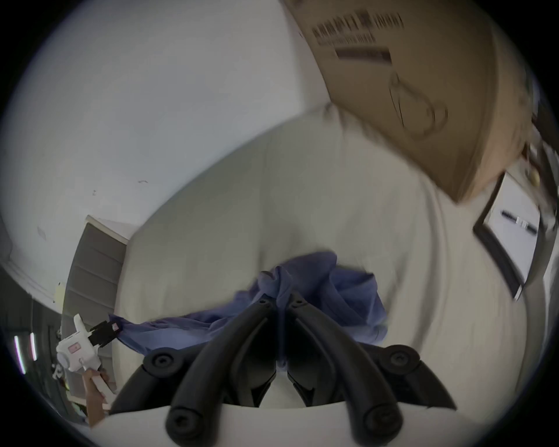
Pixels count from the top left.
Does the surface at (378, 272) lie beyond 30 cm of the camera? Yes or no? no
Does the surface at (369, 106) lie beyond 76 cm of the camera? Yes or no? no
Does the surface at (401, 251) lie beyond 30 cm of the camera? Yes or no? no
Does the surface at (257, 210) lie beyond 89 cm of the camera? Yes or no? no
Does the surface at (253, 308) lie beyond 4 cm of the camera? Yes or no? yes
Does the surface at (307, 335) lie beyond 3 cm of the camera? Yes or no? yes
